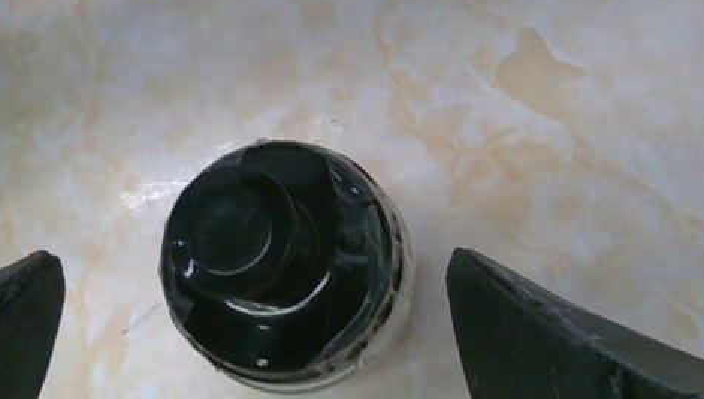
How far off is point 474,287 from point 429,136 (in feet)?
0.448

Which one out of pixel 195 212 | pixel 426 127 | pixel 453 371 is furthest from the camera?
pixel 426 127

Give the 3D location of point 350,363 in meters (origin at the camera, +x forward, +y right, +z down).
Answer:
(0.151, -0.001, 0.038)

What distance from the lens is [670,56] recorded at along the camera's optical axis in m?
0.265

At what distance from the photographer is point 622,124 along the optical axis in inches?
10.26

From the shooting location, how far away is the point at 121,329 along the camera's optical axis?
0.257 meters

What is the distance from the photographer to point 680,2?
10.65 inches

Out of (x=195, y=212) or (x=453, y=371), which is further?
(x=453, y=371)

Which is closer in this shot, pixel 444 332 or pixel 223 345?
pixel 223 345

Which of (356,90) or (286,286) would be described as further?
(356,90)

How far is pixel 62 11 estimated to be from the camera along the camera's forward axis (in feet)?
0.978

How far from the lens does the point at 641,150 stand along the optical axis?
0.258 meters

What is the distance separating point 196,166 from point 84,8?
10.4 cm

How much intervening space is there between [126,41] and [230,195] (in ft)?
0.626

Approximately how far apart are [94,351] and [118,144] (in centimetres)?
9.0

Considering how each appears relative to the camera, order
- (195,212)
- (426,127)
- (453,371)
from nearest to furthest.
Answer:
(195,212) → (453,371) → (426,127)

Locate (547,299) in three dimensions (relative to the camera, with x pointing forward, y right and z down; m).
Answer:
(0.117, 0.033, 0.017)

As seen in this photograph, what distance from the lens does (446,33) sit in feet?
0.907

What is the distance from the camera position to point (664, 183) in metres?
0.254

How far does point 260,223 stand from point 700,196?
0.617ft

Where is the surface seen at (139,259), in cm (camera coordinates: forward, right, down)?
(26.4, -8.9, 2.5)

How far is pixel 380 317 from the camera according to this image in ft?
0.485

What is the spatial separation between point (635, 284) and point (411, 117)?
10.3 cm
